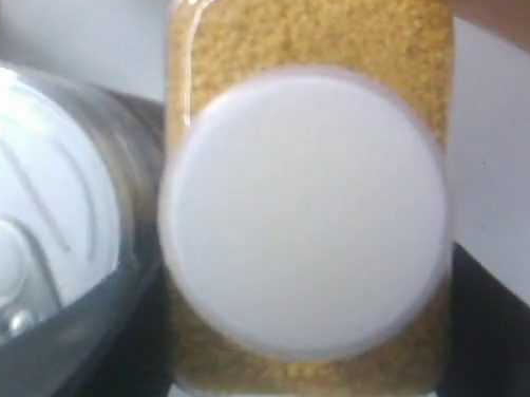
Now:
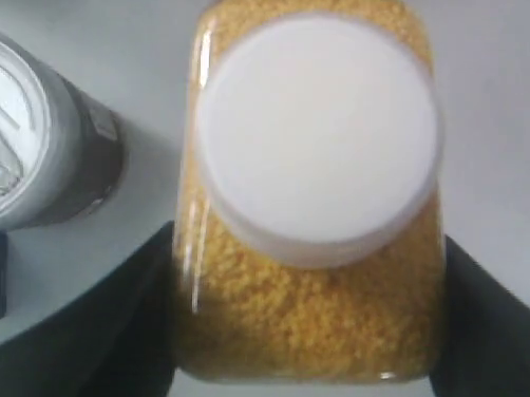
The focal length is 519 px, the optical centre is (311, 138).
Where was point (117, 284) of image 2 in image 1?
on the gripper
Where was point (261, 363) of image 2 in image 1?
moved
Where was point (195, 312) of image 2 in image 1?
moved
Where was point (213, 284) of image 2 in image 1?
moved
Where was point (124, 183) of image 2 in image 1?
hidden
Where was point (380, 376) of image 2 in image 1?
moved
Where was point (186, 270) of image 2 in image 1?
moved
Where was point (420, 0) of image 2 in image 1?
out of view
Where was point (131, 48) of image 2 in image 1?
hidden
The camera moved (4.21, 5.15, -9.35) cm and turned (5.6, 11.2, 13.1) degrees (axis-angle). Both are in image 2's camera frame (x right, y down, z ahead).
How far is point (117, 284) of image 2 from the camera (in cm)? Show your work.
Match in image 1: it moves with the camera, so can't triangulate
Estimated depth: about 9.1 cm
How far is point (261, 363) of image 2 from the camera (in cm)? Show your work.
Match in image 1: it moved, so can't triangulate
Estimated depth: about 9.3 cm
